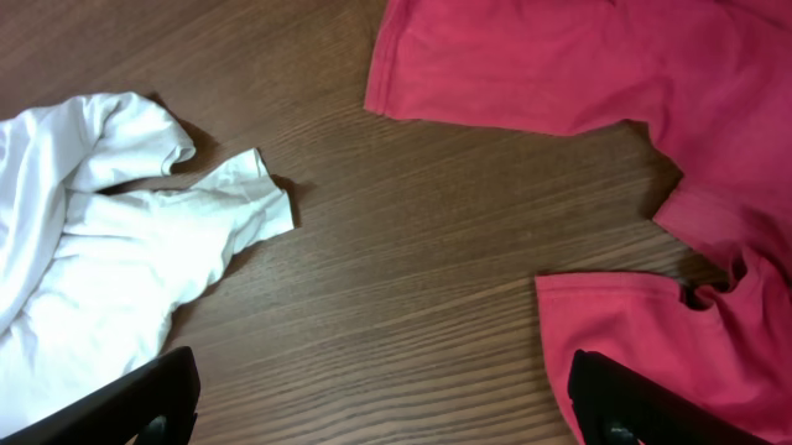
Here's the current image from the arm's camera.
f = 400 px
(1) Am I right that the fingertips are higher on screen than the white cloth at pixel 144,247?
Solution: No.
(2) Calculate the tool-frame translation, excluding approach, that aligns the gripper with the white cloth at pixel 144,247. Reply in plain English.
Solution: To center the white cloth at pixel 144,247 on the tool axis, the gripper moves 7.9 in to the left and 3.2 in down.
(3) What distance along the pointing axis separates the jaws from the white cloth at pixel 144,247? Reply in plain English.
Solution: Projected onto the approach axis, the distance from the fingertips to the white cloth at pixel 144,247 comes to 8.3 in.
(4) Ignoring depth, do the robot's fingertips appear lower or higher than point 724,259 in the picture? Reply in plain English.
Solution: The robot's fingertips are lower in the picture.
